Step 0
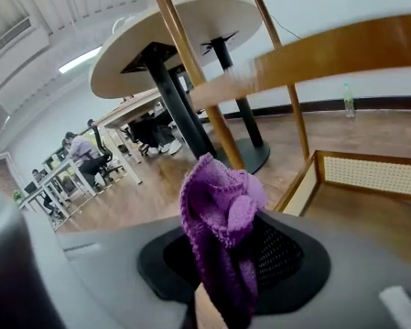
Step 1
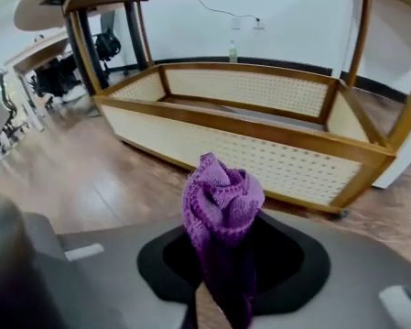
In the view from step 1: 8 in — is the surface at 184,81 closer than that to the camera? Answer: no
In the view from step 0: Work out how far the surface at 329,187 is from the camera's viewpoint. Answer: 12.5 in
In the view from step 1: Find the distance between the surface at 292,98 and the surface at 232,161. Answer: 10.2 in
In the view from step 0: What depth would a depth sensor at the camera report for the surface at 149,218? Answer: 32.6 in
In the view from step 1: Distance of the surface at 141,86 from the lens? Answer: 17.5 in
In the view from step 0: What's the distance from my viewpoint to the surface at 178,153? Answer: 65.9 in
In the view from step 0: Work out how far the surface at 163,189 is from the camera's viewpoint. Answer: 41.9 in
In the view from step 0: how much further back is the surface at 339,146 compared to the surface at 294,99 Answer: 8.1 in
